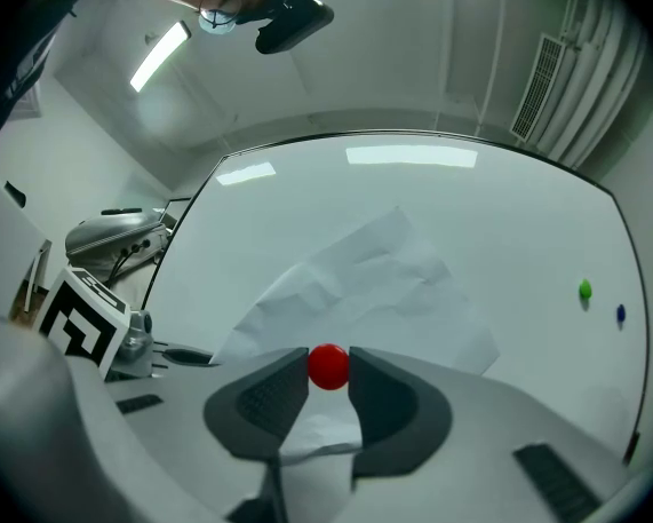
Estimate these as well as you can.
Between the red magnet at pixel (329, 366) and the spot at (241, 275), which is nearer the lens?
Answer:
red magnet at pixel (329, 366)
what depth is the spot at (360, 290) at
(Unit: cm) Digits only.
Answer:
19.2
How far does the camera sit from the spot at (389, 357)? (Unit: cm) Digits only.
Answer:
8.0
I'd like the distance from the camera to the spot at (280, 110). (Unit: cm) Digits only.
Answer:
168.7
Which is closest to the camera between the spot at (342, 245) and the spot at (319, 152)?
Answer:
spot at (342, 245)
